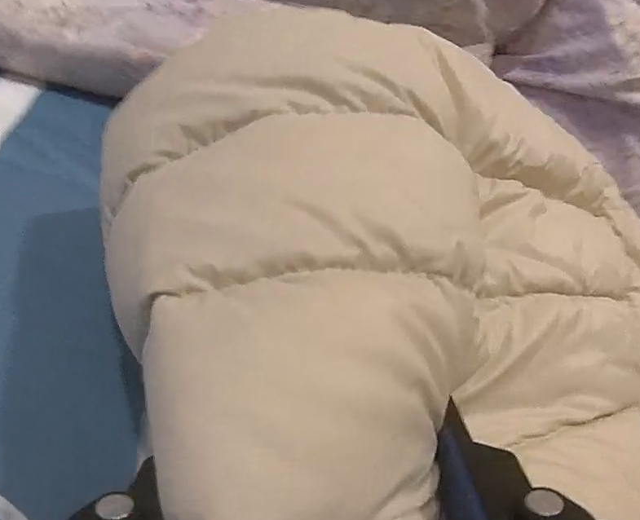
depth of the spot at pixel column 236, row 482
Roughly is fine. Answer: ~0.07m
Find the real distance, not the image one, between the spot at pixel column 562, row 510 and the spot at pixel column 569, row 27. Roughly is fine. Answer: ~0.37m
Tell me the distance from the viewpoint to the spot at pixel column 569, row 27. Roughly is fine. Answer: ~0.32m
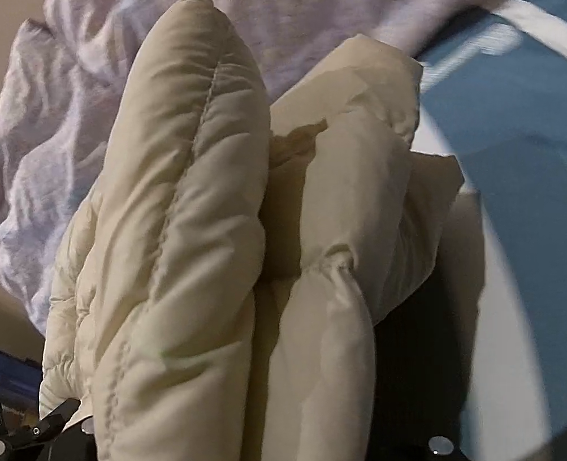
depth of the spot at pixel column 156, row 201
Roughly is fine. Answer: ~0.06m
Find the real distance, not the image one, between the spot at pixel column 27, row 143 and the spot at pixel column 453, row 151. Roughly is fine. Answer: ~0.51m
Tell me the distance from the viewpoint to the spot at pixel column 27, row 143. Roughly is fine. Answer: ~0.39m
